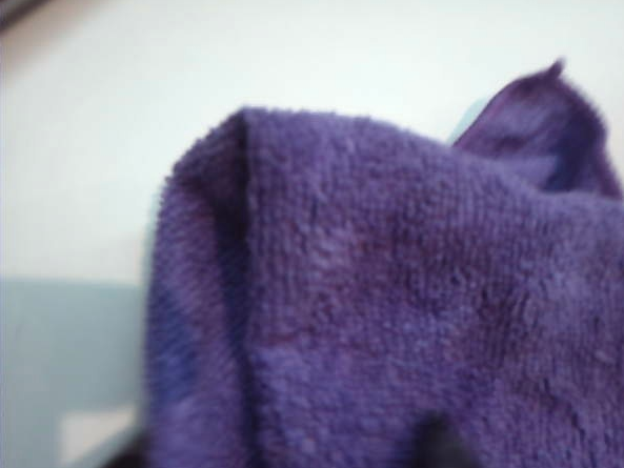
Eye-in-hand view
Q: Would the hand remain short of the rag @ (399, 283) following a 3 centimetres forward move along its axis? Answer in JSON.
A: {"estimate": false}
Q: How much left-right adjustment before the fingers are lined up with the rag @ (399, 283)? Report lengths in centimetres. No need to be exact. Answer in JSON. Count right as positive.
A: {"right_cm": 2}
